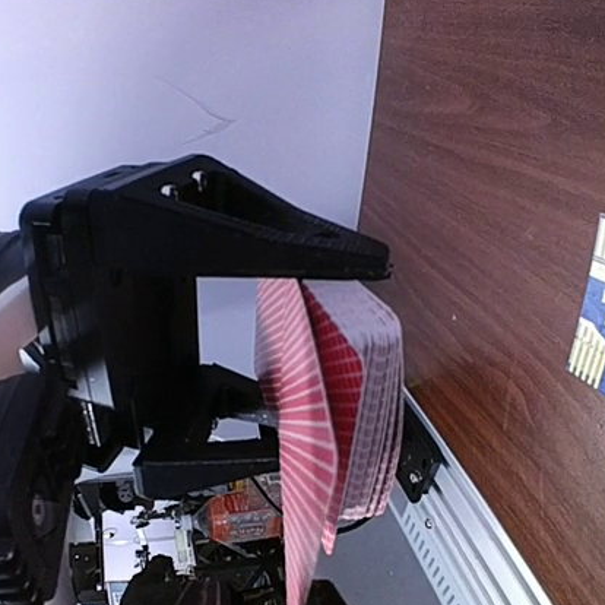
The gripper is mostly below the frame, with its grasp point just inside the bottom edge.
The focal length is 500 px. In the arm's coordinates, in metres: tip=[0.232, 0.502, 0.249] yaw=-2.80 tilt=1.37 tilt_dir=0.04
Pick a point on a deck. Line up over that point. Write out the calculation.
Deck: pixel (364, 401)
Where the gripper would land: (259, 604)
Gap right in the image ≈ -0.013 m (measured parallel to the ground, though from here the point appears right of the landing spot)
Gap up in the image ≈ 0.039 m
Image right, in the arm's axes = (cos(yaw), sin(yaw)) = (cos(-2.80), sin(-2.80)) = (-0.942, -0.335)
Image up, in the arm's axes = (-sin(yaw), cos(yaw)) = (0.335, -0.942)
Move = gap right × image right + gap up × image up = -0.013 × (-0.942, -0.335) + 0.039 × (0.335, -0.942) = (0.025, -0.032) m
Target = tip + move = (0.232, 0.502) + (0.025, -0.032) = (0.257, 0.470) m
Distance to move = √(0.025² + (-0.032)²) = 0.041 m
Lined up before the move (within 0.02 m)? 0.041 ≥ 0.02, so no
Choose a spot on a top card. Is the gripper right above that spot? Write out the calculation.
Top card: pixel (295, 488)
Where the gripper would land: (259, 604)
Gap right in the image ≈ -0.046 m (measured parallel to the ground, though from here the point appears right of the landing spot)
Gap up in the image ≈ 0.005 m
Image right, in the arm's axes = (cos(yaw), sin(yaw)) = (cos(-2.80), sin(-2.80)) = (-0.942, -0.335)
Image up, in the arm's axes = (-sin(yaw), cos(yaw)) = (0.335, -0.942)
Move = gap right × image right + gap up × image up = -0.046 × (-0.942, -0.335) + 0.005 × (0.335, -0.942) = (0.045, 0.011) m
Target = tip + move = (0.232, 0.502) + (0.045, 0.011) = (0.277, 0.513) m
Distance to move = √(0.045² + 0.011²) = 0.046 m
Lined up (within 0.02 m)? 0.046 ≥ 0.02, so no
